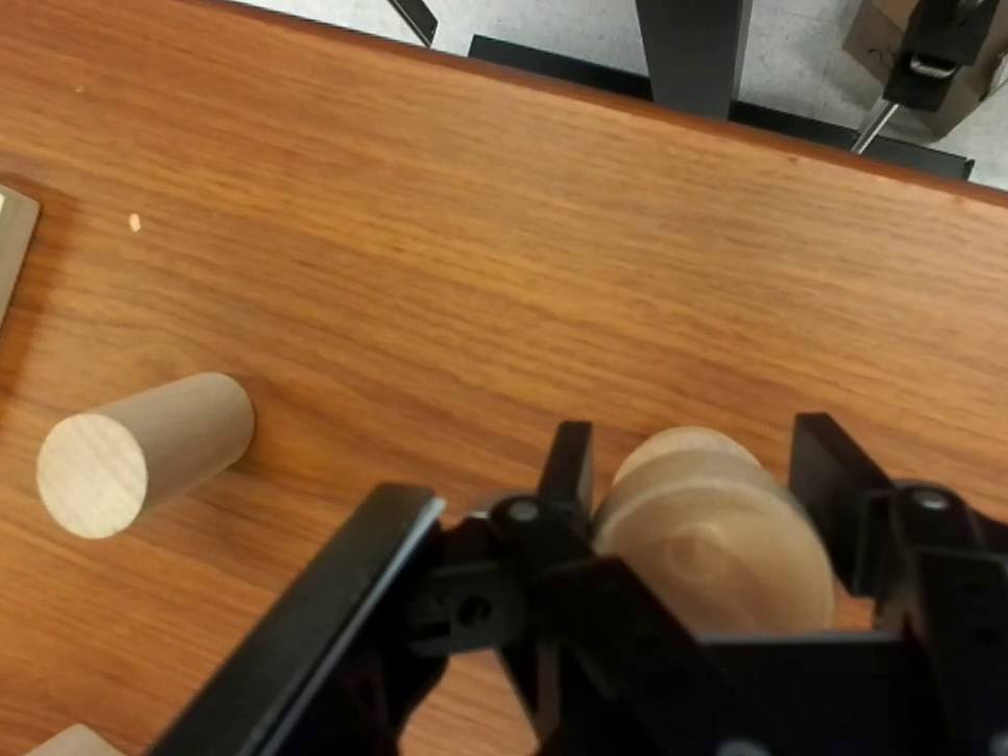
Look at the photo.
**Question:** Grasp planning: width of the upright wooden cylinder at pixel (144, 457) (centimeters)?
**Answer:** Around 3.0 centimeters, I'd say.

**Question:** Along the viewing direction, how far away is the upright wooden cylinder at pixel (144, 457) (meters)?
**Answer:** 0.195 meters from the camera.

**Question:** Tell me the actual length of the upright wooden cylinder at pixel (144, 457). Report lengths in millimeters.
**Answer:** Roughly 67 millimeters.

